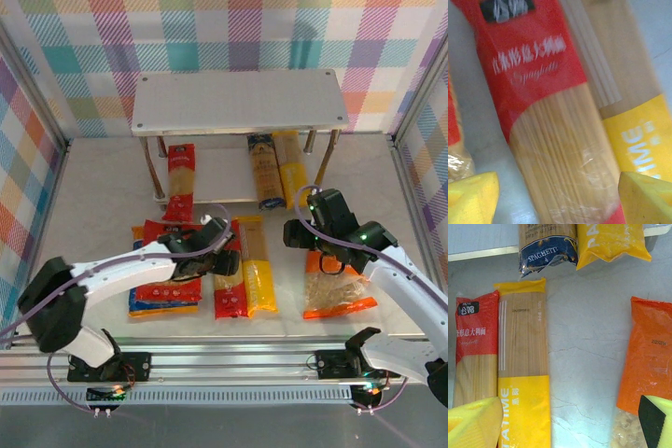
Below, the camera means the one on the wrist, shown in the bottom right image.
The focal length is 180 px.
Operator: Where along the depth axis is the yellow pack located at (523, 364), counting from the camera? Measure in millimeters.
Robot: Roughly 270 millimeters from the viewpoint.
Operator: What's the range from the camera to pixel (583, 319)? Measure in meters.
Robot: Depth: 0.286 meters.
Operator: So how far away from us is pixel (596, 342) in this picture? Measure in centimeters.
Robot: 27.5 centimeters or so.
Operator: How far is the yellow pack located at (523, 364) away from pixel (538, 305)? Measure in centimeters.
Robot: ~9.3 centimeters
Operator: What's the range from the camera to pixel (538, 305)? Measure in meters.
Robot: Close to 0.286 meters.
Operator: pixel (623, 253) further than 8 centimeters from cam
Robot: yes
